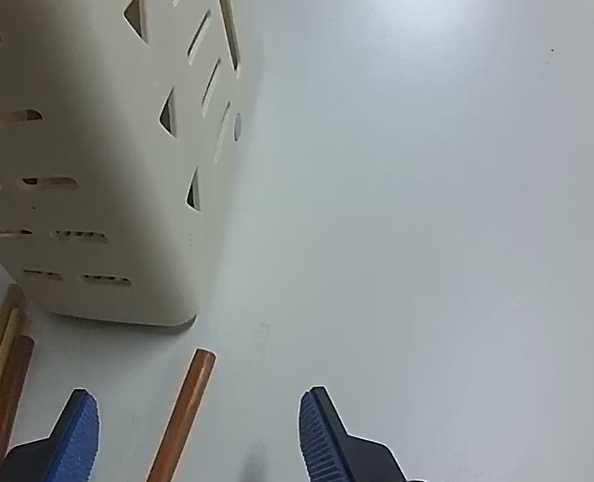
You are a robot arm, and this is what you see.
Out of the spot at pixel column 60, row 95 and the spot at pixel column 546, row 435, which one is the farther away? Answer: the spot at pixel column 546, row 435
Farther one, the spot at pixel column 190, row 248 or the spot at pixel column 281, row 251? Answer: the spot at pixel column 281, row 251
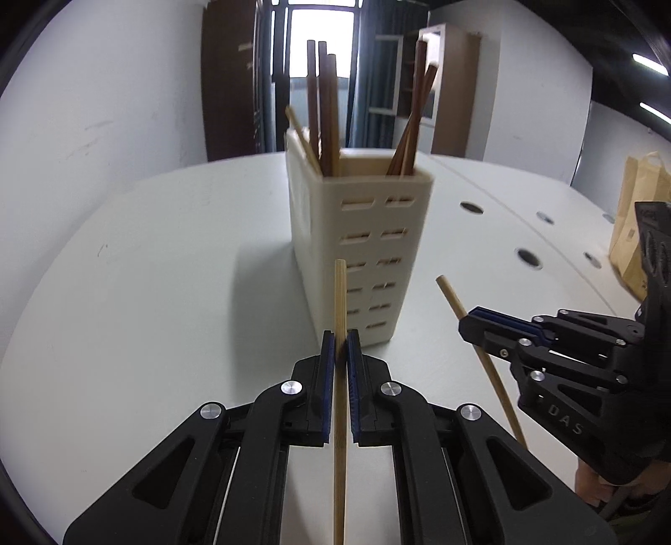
Out of the spot at pixel column 302, row 368 and the spot at pixel column 242, row 403, which one is the farther away? Answer: the spot at pixel column 242, row 403
Farther one, the spot at pixel column 304, row 190 or the spot at pixel column 385, row 70? Answer: the spot at pixel column 385, row 70
